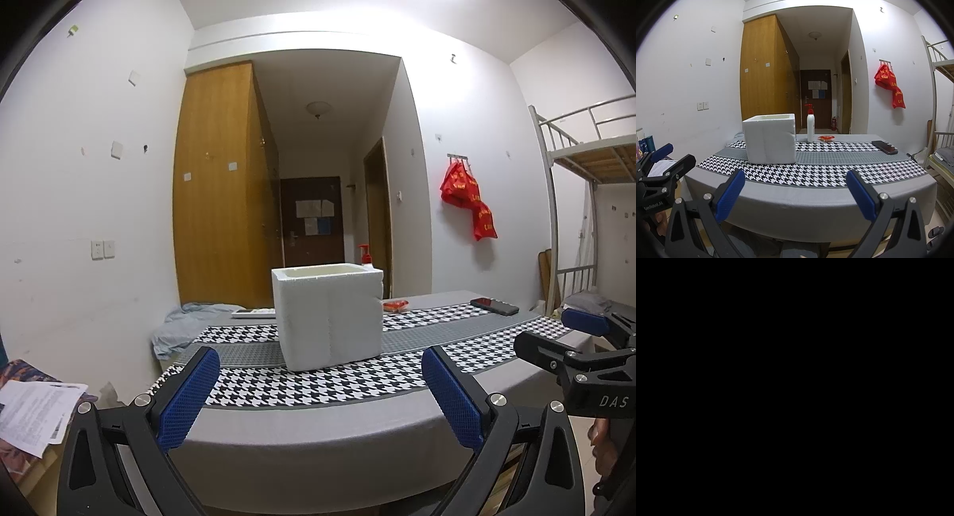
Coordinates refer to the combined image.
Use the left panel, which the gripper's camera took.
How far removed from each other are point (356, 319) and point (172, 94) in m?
2.06

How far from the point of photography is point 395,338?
50.6 cm

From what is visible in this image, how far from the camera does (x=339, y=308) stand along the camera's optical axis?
1.287 feet

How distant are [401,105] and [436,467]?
91.37 inches

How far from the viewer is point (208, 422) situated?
0.25 metres

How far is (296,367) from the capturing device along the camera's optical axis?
15.40 inches

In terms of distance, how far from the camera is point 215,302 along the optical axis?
65.22 inches

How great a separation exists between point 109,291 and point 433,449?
1332 millimetres

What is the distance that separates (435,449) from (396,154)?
226.8cm

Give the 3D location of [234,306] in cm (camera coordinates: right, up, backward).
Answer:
(-57.8, -20.3, -157.8)

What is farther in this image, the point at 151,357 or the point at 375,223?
the point at 375,223

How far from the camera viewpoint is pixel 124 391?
32.81 inches

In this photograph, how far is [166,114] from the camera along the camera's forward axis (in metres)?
1.22

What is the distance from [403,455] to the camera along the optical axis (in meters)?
0.23

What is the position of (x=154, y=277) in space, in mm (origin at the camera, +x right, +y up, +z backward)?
(-1047, -4, -1291)

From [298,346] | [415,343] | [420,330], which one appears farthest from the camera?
[420,330]

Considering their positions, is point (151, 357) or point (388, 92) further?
point (388, 92)
